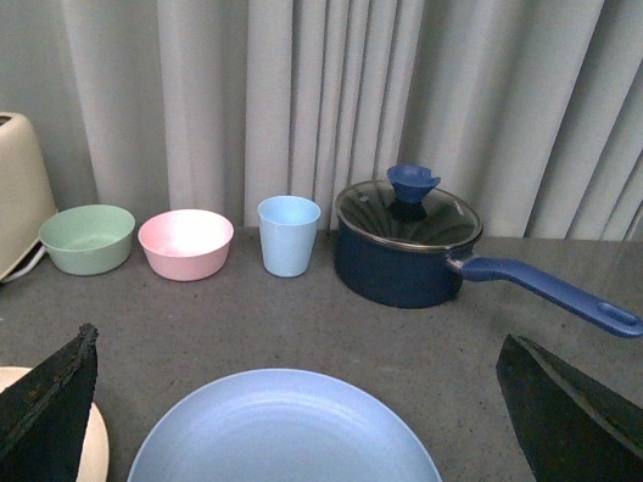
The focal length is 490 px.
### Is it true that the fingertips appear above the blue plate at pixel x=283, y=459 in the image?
yes

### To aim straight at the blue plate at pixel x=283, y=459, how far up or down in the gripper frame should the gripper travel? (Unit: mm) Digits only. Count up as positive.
-270

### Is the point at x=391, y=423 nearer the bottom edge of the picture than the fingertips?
yes

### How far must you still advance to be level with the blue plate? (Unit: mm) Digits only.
166

